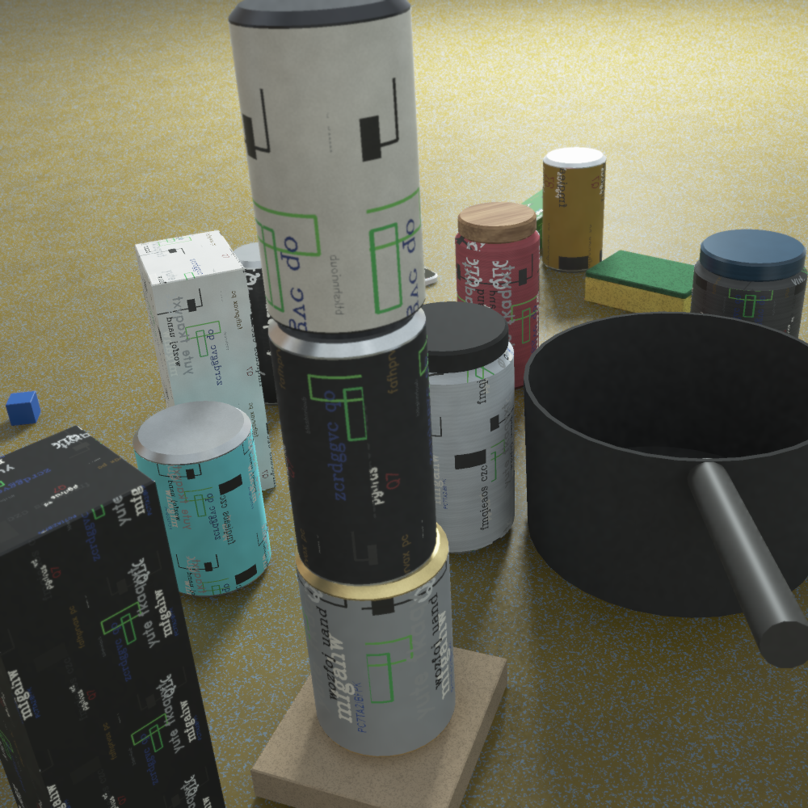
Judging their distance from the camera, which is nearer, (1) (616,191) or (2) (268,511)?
(2) (268,511)

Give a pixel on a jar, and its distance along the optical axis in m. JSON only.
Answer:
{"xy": [471, 422], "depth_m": 0.622}

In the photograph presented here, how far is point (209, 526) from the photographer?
62.1cm

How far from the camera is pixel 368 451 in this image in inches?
16.19

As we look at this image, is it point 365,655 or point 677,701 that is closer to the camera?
point 365,655

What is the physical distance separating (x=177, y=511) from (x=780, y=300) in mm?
467

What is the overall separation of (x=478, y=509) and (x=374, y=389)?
0.275 metres

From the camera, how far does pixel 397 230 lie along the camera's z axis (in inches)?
14.89

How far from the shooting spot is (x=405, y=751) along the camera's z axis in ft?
1.639

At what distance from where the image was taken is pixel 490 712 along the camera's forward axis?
0.539 m

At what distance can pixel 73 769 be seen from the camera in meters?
0.421

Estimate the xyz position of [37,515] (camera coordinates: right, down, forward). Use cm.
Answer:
(-14.1, 4.3, 38.5)

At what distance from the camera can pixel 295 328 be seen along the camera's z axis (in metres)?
0.394

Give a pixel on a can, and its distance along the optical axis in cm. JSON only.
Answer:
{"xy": [382, 657], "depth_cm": 46.7}

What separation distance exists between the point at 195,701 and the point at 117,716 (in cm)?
4.1

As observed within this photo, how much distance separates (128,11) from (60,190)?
196.2 centimetres

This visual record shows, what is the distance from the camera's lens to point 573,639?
59.9 centimetres

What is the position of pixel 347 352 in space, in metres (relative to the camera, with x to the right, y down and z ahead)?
(-0.022, -0.020, 0.390)

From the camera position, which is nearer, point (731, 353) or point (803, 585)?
point (803, 585)
